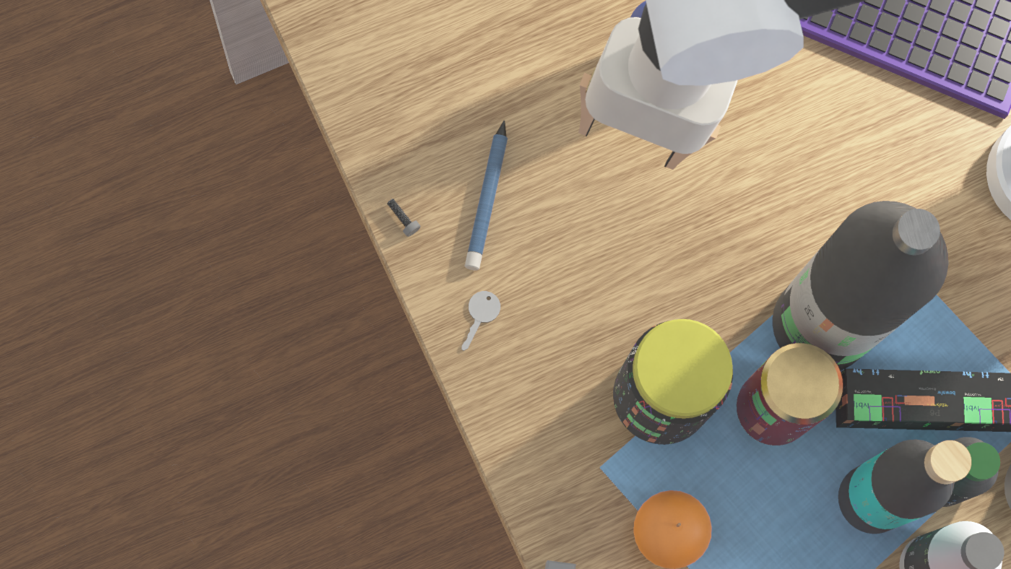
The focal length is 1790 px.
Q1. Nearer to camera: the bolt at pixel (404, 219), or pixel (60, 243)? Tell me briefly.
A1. I'd say the bolt at pixel (404, 219).

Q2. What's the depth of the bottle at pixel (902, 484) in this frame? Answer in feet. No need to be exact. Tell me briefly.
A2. That's 4 ft.

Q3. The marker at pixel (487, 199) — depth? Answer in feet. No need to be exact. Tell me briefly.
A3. Roughly 5 ft.

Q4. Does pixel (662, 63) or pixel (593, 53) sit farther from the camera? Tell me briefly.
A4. That would be pixel (593, 53).

